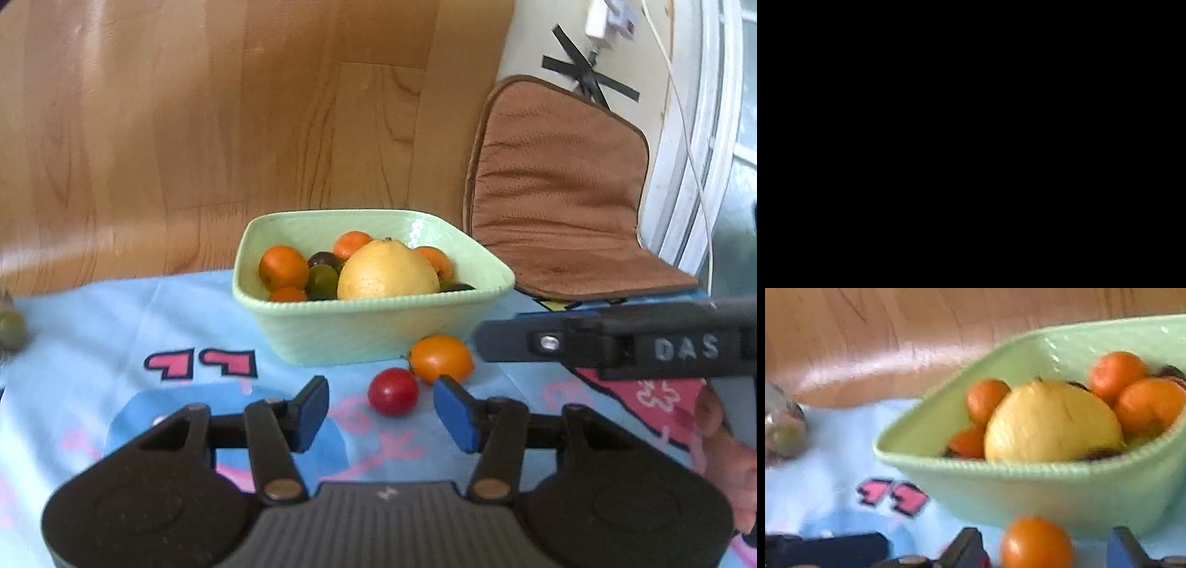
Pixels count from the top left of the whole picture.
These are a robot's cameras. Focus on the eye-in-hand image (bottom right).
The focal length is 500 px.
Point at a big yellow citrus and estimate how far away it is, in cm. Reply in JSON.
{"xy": [1053, 424], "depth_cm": 21.7}
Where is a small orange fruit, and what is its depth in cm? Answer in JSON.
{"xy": [1036, 550], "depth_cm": 19.3}
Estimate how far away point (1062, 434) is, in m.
0.215
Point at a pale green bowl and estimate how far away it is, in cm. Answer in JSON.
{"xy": [1055, 493], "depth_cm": 19.5}
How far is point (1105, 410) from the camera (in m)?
0.229
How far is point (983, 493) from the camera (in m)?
0.219
